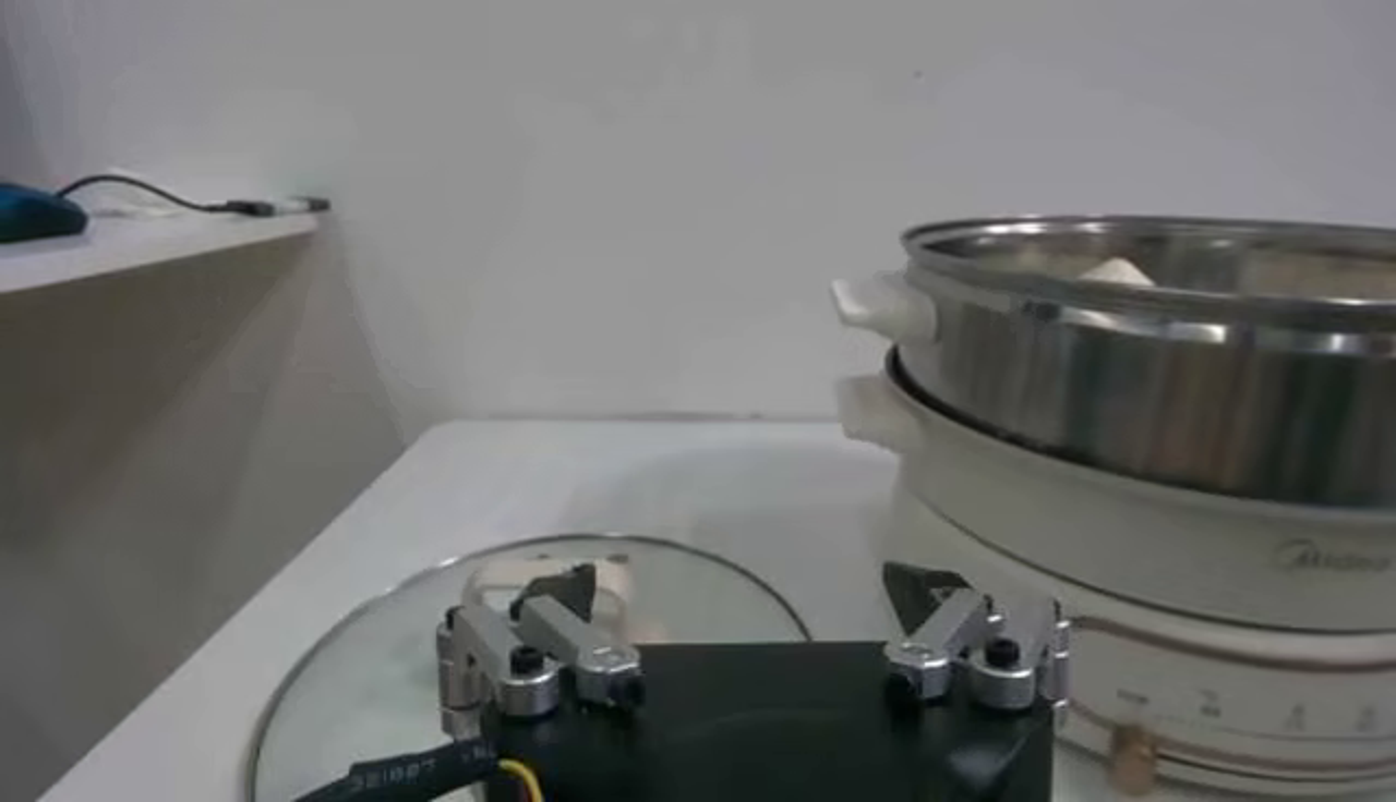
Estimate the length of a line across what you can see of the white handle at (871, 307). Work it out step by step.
Actual size: about 4.6 cm
Endpoints: (836, 307), (934, 307)
Apparent size = 934 - 836 = 98 px
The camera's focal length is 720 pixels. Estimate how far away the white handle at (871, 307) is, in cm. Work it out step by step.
Depth = focal length * actual size / apparent size = 720 * 4.6 / 98 = 33.8 cm
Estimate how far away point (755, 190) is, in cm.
64.2
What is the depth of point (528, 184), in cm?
65.1
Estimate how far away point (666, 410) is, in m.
0.72
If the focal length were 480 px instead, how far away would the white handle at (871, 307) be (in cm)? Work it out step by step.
Depth = focal length * actual size / apparent size = 480 * 4.6 / 98 = 22.5 cm
